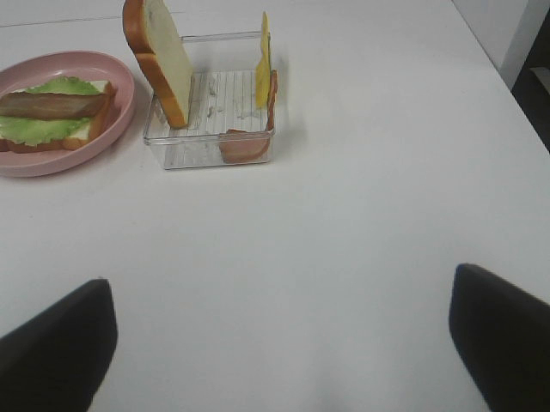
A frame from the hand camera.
Can you tell me which is farther away, the surface at 59,393 or the surface at 534,225?
A: the surface at 534,225 B: the surface at 59,393
A
which one is more distant the surface at 263,69 or the surface at 418,214
A: the surface at 263,69 B: the surface at 418,214
A
Judging from the image, how far is the surface at 534,225 from the surface at 418,214?
A: 0.22 m B: 0.47 m C: 0.10 m
C
distance from camera to the surface at 65,257?
A: 0.40 m B: 0.70 m
A
Camera-to-surface at 266,189 range?
A: 0.29 m B: 0.43 m C: 0.65 m
B
If you stretched a string from the surface at 65,257 straight to the surface at 266,189, how long would it be?
A: 0.38 m B: 0.20 m
B
From where this photo was taken, how far away is the surface at 426,151?
A: 0.86 m B: 1.65 m C: 0.45 m D: 0.24 m
C
